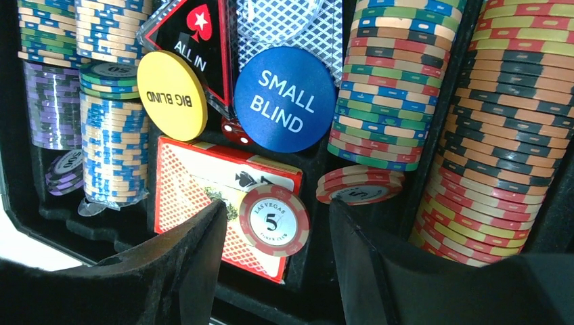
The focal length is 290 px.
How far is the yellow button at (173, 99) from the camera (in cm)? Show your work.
Actual size: about 4.7 cm
Endpoints: (154, 51), (190, 139)
Apparent size = sqrt((190 - 154)^2 + (139 - 51)^2) = 95 px
Distance from the camera = focal length * actual size / apparent size = 290 * 4.7 / 95 = 14.3 cm
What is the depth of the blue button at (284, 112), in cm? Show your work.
Actual size: about 4.7 cm
Endpoints: (284, 47), (284, 152)
Apparent size = 152 - 47 = 105 px
Distance from the camera = focal length * actual size / apparent size = 290 * 4.7 / 105 = 13.0 cm
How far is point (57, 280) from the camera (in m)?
0.041
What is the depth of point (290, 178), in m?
0.147
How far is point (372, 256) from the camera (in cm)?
8.0
